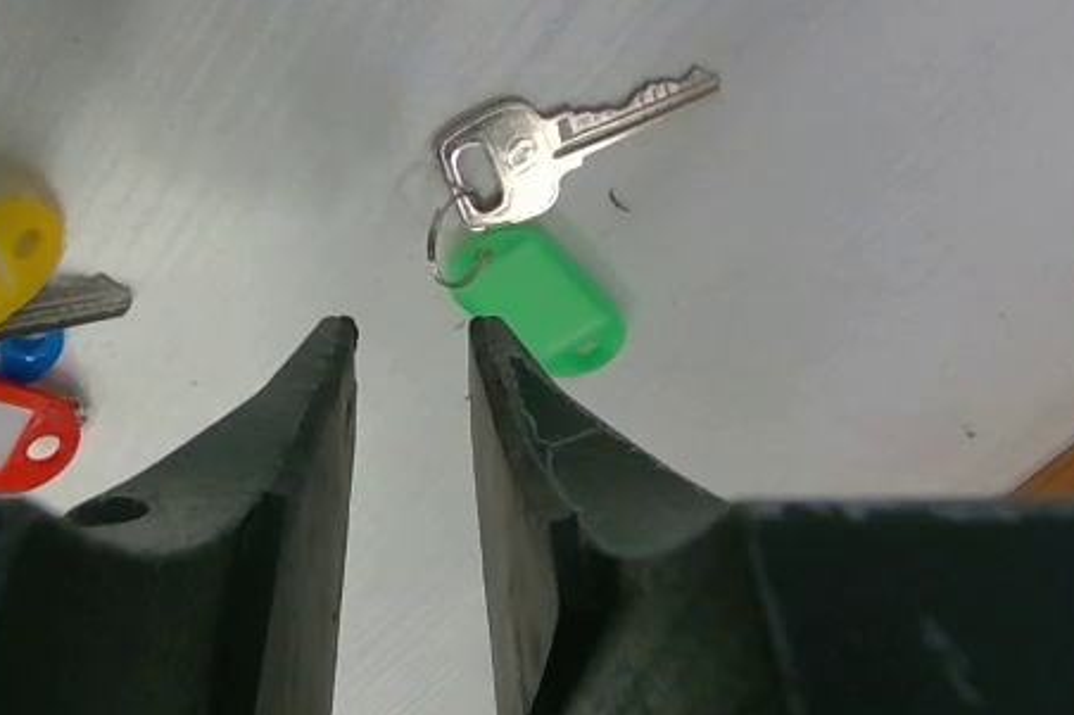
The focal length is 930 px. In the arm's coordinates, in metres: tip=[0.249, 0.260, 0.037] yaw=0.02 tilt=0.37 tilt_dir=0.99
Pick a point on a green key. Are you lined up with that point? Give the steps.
Green key: pixel (564, 319)
Where the gripper would land: (383, 240)
Error right in the picture ≈ 0.036 m
Error up in the picture ≈ -0.023 m
Picture right, in the arm's axes = (cos(yaw), sin(yaw)) = (cos(0.02), sin(0.02)) = (1.000, 0.020)
Picture up, in the arm's axes = (-sin(yaw), cos(yaw)) = (-0.020, 1.000)
Move = error right × picture right + error up × picture up = 0.036 × (1.000, 0.020) + (-0.023) × (-0.020, 1.000) = (0.036, -0.022) m
New position = tip + move = (0.249, 0.260) + (0.036, -0.022) = (0.285, 0.238) m
Length of the move = √(0.036² + (-0.022)²) = 0.042 m
Lined up (within 0.02 m)? 0.042 ≥ 0.02, so no
